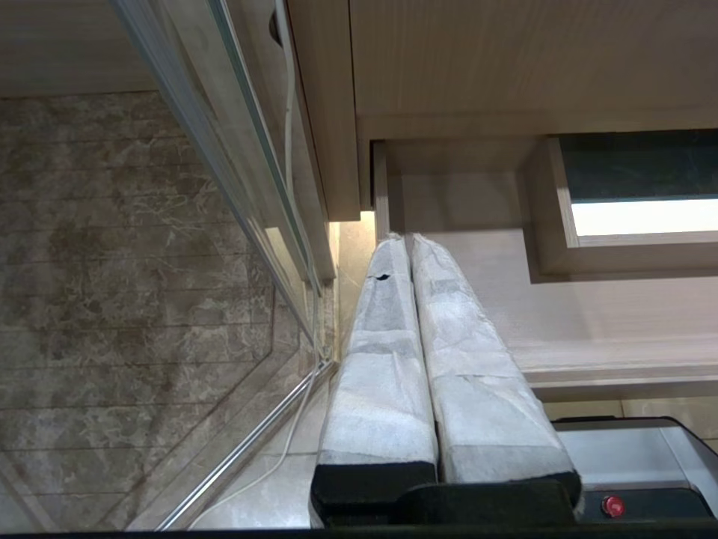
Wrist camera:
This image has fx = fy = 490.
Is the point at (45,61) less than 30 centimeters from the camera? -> No
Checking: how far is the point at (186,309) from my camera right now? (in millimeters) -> 674 millimeters
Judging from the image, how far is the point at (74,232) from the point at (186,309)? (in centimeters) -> 20.2 centimeters
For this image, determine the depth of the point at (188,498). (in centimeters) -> 58.6 centimeters
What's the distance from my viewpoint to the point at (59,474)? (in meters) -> 0.589 meters
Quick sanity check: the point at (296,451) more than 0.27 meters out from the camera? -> Yes
